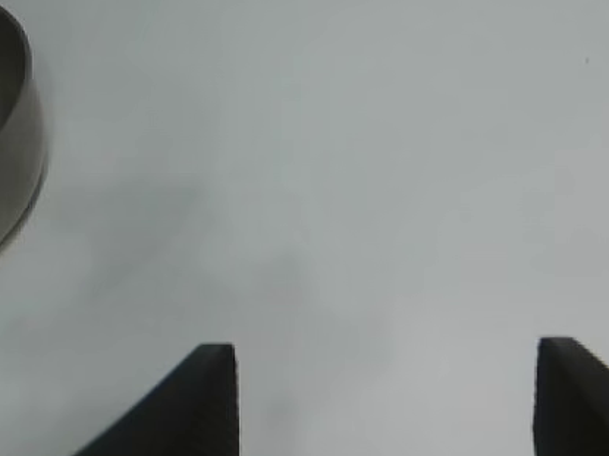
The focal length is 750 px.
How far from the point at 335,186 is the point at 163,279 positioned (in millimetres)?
104

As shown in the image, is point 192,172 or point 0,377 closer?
point 0,377

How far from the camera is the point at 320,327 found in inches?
14.17

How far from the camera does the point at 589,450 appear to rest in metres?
0.094

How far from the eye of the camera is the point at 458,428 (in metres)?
0.322

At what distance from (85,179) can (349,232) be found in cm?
15.4

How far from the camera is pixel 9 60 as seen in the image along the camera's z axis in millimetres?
441

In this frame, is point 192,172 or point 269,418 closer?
point 269,418

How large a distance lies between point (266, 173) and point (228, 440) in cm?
31.8

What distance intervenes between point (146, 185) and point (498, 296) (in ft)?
0.664

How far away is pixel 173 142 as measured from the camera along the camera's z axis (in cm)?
44.9

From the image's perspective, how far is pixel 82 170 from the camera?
0.440 meters

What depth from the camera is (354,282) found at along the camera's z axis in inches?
14.73

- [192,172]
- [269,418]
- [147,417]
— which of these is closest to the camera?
[147,417]

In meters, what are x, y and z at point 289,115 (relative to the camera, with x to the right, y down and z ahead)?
(-0.009, -0.069, 0.456)

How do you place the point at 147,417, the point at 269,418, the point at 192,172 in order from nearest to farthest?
the point at 147,417 < the point at 269,418 < the point at 192,172

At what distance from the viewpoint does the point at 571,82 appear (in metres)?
0.453

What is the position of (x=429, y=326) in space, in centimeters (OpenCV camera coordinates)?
(5.9, 4.7, 35.5)

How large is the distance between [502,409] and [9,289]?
246mm

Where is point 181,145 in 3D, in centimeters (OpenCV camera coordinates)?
(-7.2, -4.8, 44.7)

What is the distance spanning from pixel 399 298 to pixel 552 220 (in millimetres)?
94

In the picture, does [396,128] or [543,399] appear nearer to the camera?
[543,399]

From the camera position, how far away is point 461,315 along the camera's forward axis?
35.6 centimetres
